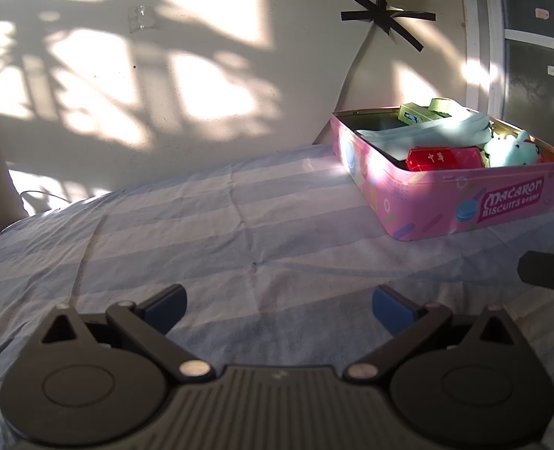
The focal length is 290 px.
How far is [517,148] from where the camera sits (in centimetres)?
27.3

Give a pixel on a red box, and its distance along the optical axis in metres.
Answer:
[432, 158], 0.276 metres

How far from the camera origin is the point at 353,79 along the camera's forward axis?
0.482 m

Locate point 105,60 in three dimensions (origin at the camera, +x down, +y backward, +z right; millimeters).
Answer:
(-285, -367, -298)

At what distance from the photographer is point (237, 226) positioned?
0.321m

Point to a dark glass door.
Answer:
(545, 59)

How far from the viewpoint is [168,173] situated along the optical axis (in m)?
0.510

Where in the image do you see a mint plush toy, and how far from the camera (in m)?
(512,149), 0.274 m

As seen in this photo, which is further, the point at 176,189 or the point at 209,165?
the point at 209,165

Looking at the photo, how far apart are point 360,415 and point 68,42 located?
0.598 metres

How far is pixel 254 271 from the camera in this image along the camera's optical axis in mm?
257

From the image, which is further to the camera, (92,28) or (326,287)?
(92,28)

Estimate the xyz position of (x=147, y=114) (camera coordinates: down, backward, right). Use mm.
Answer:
(-196, -442, -231)

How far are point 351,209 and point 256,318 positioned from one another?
173mm

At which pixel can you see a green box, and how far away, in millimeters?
(415,113), 429 millimeters

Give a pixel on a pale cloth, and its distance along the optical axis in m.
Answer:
(431, 127), 0.303 m

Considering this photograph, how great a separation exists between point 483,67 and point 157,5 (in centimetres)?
68.5

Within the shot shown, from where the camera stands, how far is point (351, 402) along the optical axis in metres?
0.050

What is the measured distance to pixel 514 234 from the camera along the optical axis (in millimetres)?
232

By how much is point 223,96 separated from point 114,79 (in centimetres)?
20.5

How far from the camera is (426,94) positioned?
0.523 metres

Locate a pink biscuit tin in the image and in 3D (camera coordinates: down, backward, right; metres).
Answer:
[476,200], at (-0.023, -0.232, 0.198)
